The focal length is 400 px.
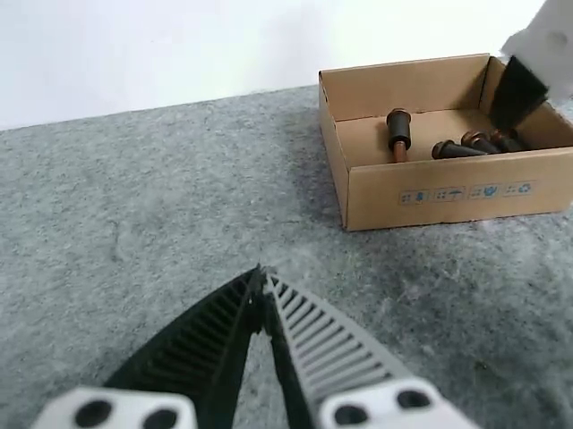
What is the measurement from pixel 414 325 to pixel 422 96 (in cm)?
23.1

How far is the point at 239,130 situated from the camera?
1.278 feet

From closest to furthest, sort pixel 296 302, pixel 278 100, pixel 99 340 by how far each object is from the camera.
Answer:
1. pixel 296 302
2. pixel 99 340
3. pixel 278 100

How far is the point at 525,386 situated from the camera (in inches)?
7.54

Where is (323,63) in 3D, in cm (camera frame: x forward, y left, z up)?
(43.4, -3.9, 16.2)

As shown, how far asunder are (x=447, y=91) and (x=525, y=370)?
0.835ft

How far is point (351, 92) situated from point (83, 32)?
0.845 ft

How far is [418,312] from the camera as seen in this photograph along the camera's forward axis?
226mm

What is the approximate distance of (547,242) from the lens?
25.4 centimetres

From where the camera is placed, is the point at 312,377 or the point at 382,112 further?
the point at 382,112

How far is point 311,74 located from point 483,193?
0.823ft

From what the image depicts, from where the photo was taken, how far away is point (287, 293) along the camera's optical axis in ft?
0.397

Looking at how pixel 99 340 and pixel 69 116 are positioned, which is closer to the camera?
pixel 99 340

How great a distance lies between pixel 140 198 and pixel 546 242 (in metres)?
0.291

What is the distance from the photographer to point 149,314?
241 mm

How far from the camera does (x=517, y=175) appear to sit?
0.248 m

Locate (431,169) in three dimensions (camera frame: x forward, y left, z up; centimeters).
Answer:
(24.0, -8.6, 2.7)

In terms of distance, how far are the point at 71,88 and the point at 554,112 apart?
0.431 meters

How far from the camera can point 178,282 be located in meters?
0.256

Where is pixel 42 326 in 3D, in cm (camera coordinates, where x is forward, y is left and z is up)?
(24.1, 14.6, -6.7)

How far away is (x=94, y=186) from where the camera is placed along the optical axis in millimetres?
341

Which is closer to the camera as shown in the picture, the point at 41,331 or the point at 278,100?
the point at 41,331

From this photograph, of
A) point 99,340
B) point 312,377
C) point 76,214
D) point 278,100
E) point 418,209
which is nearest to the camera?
point 312,377
